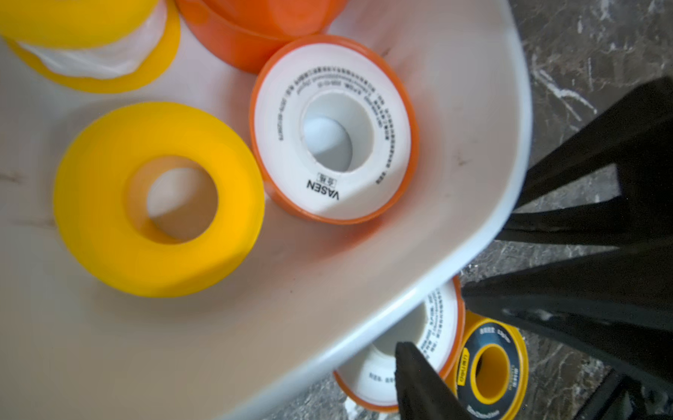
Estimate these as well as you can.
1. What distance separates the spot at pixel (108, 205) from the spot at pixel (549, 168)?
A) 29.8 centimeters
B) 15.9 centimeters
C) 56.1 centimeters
B) 15.9 centimeters
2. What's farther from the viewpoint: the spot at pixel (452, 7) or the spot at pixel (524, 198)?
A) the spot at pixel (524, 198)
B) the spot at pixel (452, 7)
A) the spot at pixel (524, 198)
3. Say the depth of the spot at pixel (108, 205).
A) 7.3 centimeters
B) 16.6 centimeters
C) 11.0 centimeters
A) 7.3 centimeters
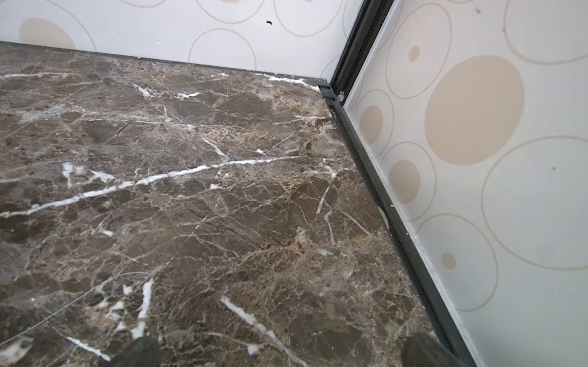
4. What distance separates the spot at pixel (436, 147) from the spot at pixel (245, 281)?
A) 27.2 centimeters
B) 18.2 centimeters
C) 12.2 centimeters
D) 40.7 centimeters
A) 27.2 centimeters
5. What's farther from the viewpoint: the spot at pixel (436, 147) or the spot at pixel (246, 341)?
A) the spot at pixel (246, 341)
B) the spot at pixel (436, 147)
B) the spot at pixel (436, 147)
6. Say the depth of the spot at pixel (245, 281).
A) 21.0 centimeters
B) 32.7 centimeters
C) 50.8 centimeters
A) 21.0 centimeters
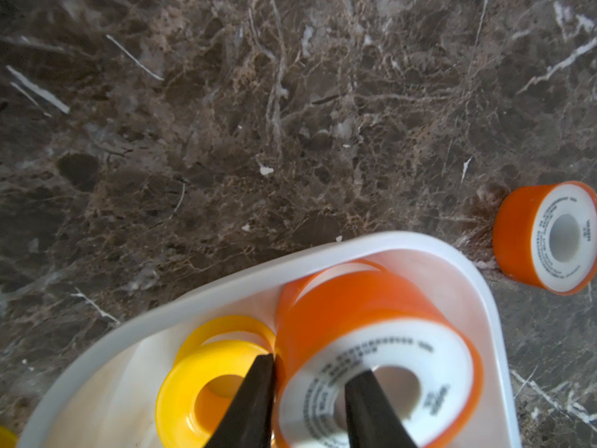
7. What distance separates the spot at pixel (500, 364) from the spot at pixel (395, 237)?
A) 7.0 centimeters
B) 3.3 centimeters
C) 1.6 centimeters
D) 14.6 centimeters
A) 7.0 centimeters
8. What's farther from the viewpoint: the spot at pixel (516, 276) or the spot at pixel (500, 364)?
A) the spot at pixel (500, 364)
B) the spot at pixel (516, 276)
B) the spot at pixel (516, 276)
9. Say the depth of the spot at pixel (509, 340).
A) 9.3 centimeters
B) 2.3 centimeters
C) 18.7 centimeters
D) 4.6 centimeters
C) 18.7 centimeters
